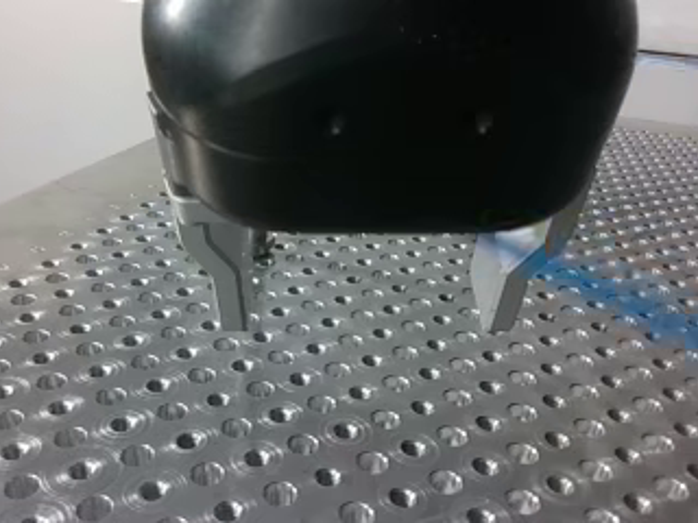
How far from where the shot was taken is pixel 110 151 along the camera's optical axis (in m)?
1.384

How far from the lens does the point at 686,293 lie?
308mm

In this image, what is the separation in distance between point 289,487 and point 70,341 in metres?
0.098

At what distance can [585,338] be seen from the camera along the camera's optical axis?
0.261 m

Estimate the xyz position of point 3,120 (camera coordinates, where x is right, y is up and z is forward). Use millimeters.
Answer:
(-746, 304, 1412)

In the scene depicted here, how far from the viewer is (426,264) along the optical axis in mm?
310

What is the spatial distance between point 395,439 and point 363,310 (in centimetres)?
7.6

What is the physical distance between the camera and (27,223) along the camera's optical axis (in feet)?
1.002

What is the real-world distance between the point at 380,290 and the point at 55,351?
12.9 cm

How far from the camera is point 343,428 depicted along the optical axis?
0.194m

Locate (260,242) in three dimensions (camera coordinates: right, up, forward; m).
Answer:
(-0.040, 0.008, 0.300)

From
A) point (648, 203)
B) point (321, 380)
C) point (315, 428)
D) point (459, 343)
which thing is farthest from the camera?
point (648, 203)

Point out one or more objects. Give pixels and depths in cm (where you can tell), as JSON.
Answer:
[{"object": "blue cable", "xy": [657, 312]}, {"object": "perforated table", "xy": [118, 436], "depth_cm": 17.9}]

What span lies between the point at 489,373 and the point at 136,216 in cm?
19.2

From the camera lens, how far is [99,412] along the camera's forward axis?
18.7 cm

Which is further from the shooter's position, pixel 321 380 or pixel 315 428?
pixel 321 380

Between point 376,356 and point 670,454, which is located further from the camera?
point 376,356

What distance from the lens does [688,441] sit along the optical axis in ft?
0.678
